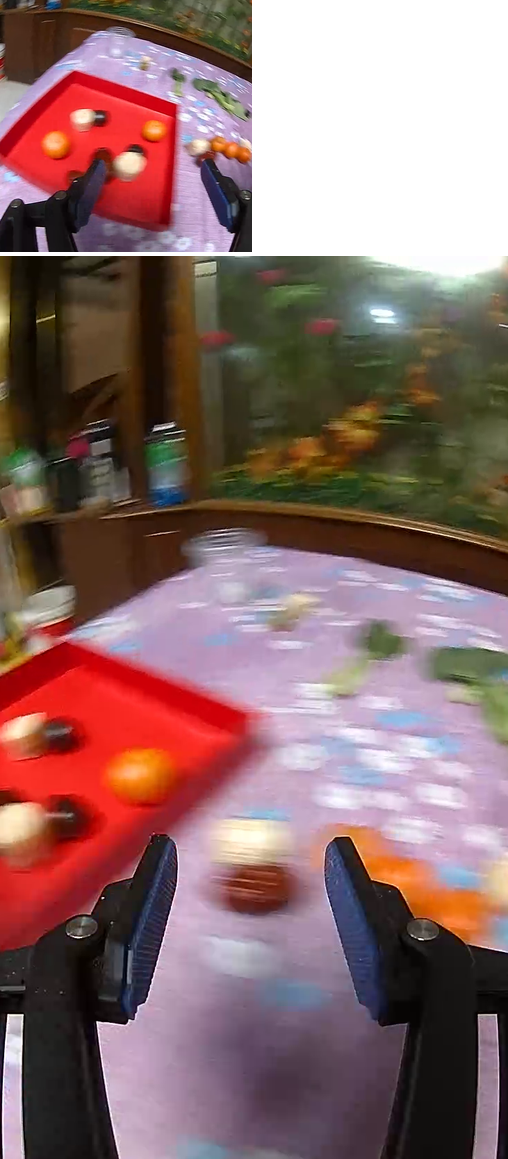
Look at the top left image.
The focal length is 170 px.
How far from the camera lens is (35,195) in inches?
7.00

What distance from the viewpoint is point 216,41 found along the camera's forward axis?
1.200 m

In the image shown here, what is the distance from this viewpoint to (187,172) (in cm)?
25.2

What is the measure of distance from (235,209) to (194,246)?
15.7 cm

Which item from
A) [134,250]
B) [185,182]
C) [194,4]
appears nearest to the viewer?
[134,250]

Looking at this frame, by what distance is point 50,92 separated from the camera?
0.279 metres

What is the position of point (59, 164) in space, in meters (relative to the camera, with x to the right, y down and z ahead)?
(-0.093, 0.053, 0.217)

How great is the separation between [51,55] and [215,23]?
1.521 metres

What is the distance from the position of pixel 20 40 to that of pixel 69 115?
141.8cm

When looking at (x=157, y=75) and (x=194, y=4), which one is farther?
(x=194, y=4)

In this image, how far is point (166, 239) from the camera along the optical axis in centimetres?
17.0

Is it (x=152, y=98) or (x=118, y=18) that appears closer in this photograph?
(x=152, y=98)

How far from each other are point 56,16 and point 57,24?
7.1 cm

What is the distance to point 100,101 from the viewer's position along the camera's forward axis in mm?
329

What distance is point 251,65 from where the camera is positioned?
3.995ft

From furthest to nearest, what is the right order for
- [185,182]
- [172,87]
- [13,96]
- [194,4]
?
[13,96]
[194,4]
[172,87]
[185,182]

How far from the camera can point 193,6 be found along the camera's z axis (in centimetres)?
105.6

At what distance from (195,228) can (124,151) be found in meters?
0.156

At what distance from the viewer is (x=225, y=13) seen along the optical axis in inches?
40.69

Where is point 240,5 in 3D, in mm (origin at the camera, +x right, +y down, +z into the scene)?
(962, -1069, 929)

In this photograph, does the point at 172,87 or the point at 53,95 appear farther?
the point at 172,87

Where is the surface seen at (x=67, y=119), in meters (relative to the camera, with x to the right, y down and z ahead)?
(-0.101, -0.010, 0.278)

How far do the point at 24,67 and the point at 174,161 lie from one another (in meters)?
1.650
